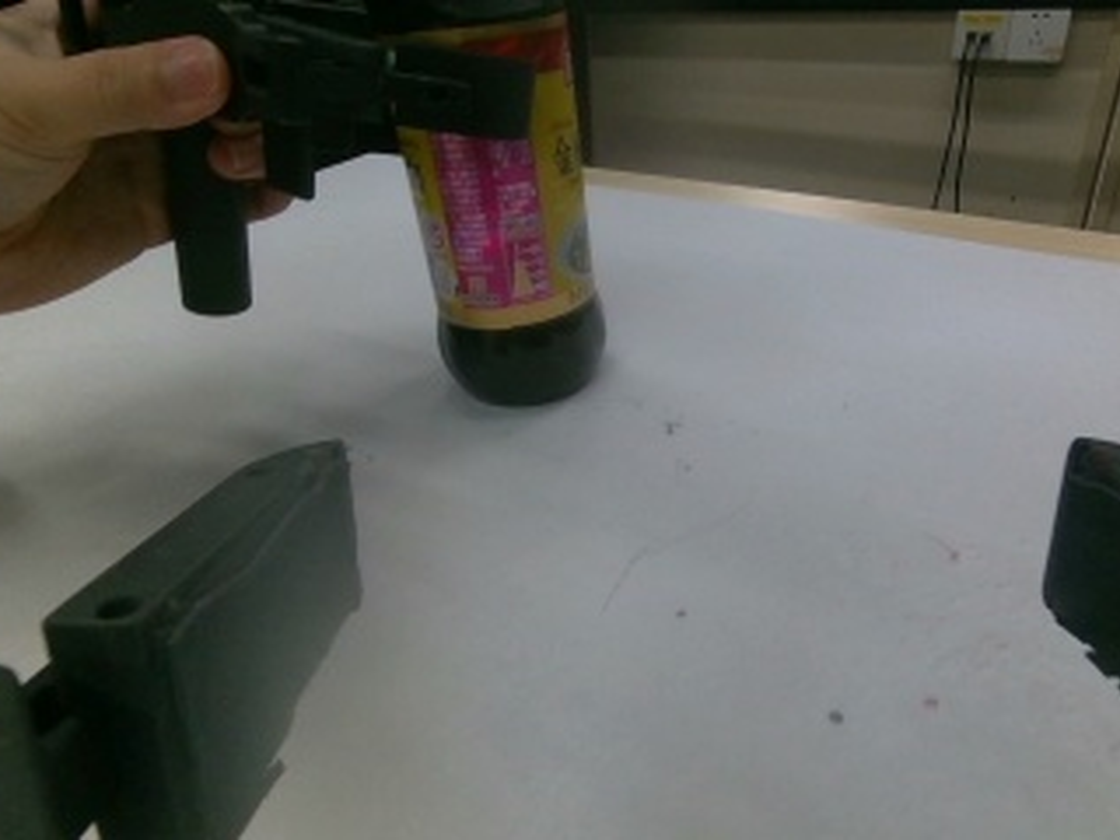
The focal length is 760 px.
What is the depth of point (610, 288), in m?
0.38
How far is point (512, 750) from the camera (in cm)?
17.0
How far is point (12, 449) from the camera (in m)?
0.30
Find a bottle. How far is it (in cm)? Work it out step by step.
Pixel: (495, 187)
Edges: (418, 209), (582, 189)
Apparent size = √((582 - 418)² + (209 - 189)²) = 165 px
Physical size ≈ 5.5 cm
Distance = focal length · physical size / apparent size = 760 · 5.5 / 165 = 25.3 cm
